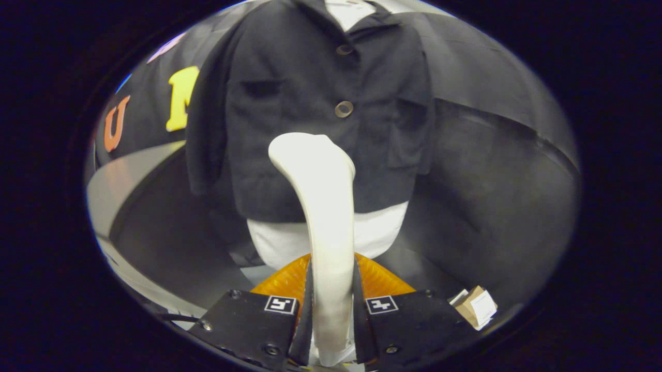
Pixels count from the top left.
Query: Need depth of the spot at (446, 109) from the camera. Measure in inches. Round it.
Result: The depth is 15 inches.
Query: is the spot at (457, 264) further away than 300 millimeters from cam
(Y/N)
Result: Y
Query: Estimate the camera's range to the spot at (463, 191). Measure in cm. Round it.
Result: It's about 41 centimeters away.
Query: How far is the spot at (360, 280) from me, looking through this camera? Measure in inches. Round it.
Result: It's about 3 inches away.
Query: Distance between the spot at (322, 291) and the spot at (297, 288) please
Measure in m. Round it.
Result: Roughly 0.02 meters.
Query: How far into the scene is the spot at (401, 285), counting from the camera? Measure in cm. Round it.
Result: The depth is 8 centimeters.
